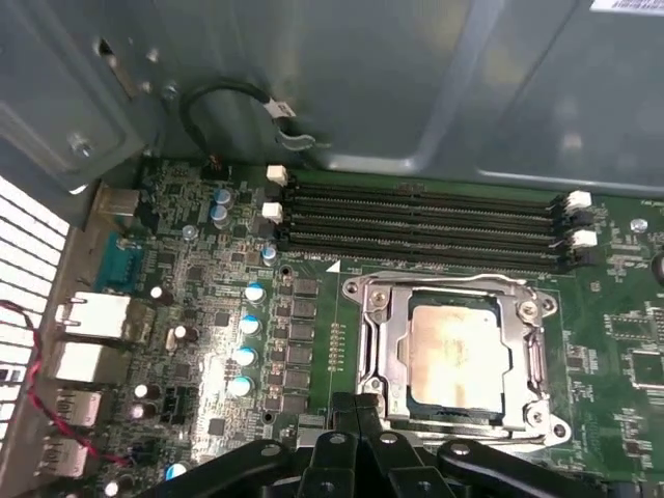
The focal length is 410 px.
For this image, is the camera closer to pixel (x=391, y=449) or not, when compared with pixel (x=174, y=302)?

Yes

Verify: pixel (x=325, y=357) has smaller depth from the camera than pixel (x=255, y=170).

Yes

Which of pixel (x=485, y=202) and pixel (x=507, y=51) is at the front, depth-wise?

Pixel (x=507, y=51)

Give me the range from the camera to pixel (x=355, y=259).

20.1cm

